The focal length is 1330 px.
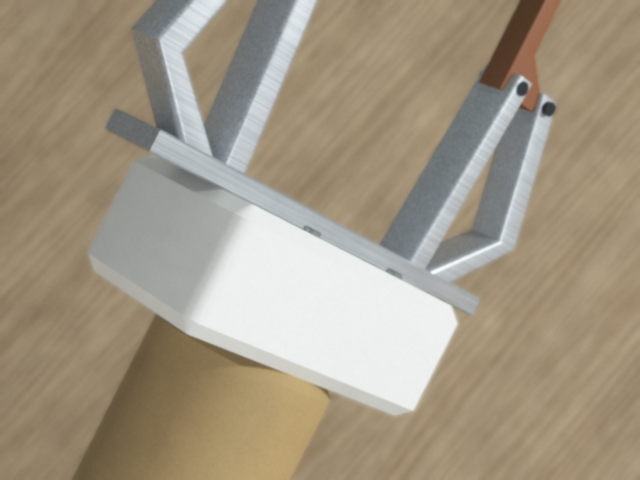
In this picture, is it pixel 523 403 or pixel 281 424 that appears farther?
pixel 523 403

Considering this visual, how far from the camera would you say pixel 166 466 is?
0.339 meters

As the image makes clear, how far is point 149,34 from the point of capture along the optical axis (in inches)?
12.29

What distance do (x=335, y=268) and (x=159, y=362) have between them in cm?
5.3

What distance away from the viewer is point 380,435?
127.6cm

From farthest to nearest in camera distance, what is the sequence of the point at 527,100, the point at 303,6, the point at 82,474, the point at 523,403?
the point at 523,403 → the point at 527,100 → the point at 82,474 → the point at 303,6

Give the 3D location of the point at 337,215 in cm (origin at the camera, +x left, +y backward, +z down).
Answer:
(-1.7, -129.4, -2.4)

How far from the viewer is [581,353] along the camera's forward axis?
1283 mm

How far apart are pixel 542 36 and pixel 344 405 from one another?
0.914 metres

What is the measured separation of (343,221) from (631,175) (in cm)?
28.4

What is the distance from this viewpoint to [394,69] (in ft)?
4.288

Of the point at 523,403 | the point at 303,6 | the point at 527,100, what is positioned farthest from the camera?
the point at 523,403

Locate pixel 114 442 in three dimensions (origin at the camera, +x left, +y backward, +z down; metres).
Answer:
(0.054, -0.347, 0.053)

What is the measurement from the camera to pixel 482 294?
128.8 cm

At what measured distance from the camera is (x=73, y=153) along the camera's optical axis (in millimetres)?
1299

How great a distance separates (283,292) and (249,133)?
4.1cm

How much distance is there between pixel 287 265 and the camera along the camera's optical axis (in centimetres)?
32.8

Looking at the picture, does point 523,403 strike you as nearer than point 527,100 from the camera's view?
No

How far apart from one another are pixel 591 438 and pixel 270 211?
993 millimetres

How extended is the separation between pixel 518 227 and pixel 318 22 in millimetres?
928

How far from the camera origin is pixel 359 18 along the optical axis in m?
1.311

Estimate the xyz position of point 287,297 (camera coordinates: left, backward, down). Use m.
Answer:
(0.008, -0.332, 0.014)

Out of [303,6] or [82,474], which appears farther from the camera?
[82,474]
